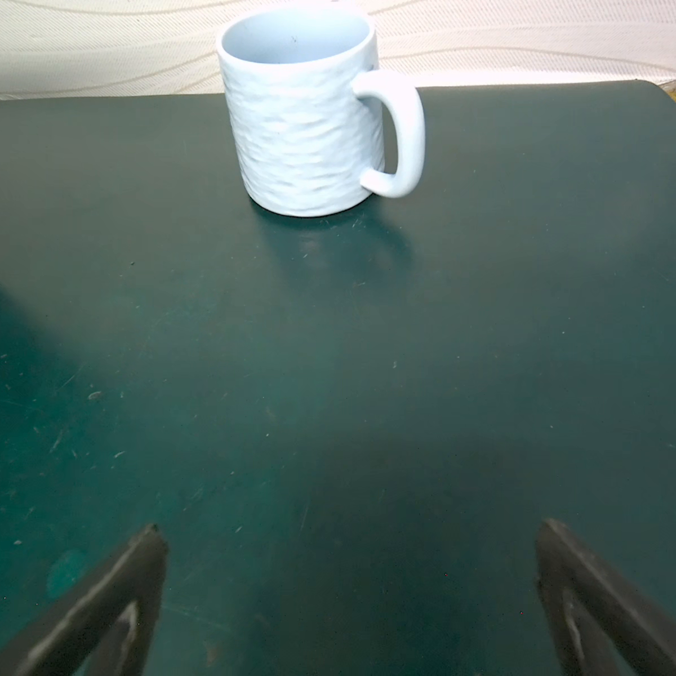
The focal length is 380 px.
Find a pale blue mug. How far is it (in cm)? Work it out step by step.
Position in the image: (302, 116)
Edge pixels: (231, 126), (415, 87)
Size in pixels = √((415 − 231)² + (126 − 87)²) = 188 px
Actual size ≈ 11.2 cm
Distance = focal length × actual size / size in pixels = 380 × 11.2 / 188 = 22.6 cm
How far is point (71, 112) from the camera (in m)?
0.376
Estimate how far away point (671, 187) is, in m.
0.282
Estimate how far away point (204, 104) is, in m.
0.374
